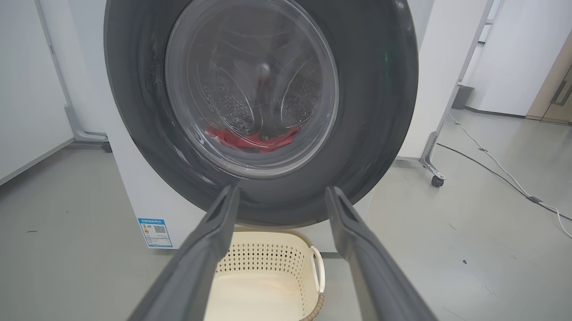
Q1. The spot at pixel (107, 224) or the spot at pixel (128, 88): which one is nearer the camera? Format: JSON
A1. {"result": "spot at pixel (128, 88)"}

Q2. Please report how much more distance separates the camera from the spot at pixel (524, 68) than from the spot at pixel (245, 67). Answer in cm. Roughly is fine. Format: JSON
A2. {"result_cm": 161}

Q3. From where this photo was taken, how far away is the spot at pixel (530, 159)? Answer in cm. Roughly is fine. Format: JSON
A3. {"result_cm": 132}

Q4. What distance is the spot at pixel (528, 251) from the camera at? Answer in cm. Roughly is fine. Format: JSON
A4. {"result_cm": 66}

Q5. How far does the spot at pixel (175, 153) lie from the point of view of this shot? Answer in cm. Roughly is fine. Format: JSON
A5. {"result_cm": 40}

